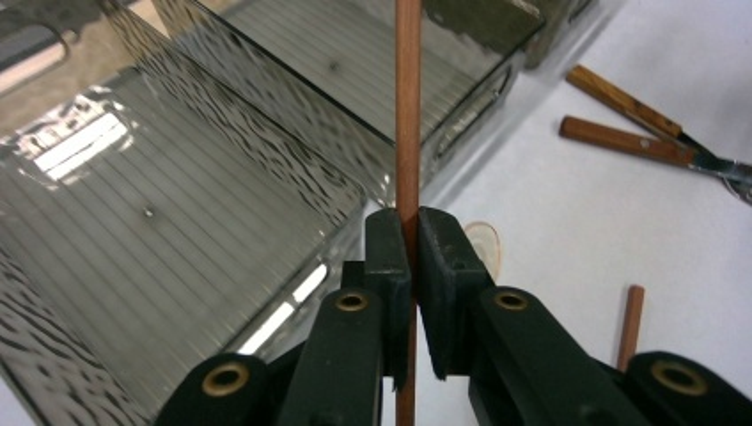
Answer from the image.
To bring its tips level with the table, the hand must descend 136 mm.
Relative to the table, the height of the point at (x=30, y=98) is 19 mm.
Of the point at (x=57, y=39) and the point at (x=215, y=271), the point at (x=215, y=271) is lower.
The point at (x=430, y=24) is 25 mm above the table.
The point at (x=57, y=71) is 26 mm above the table.
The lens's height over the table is 240 mm.
